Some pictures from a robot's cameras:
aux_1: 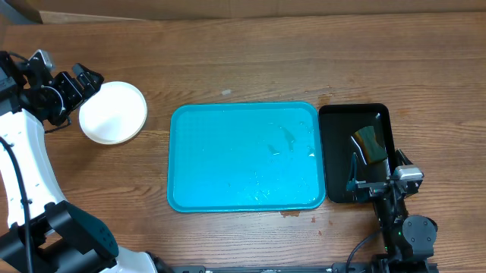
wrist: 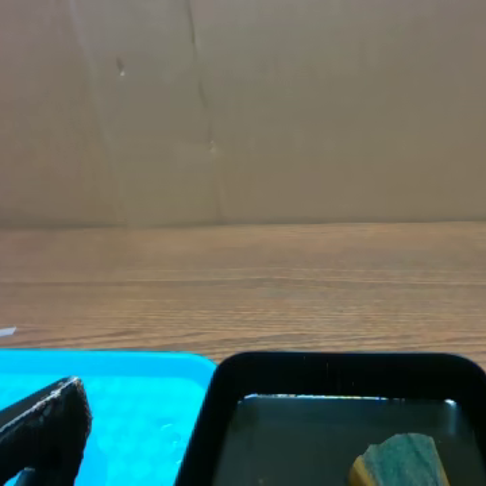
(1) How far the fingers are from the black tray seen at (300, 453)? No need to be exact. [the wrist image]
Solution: 22 cm.
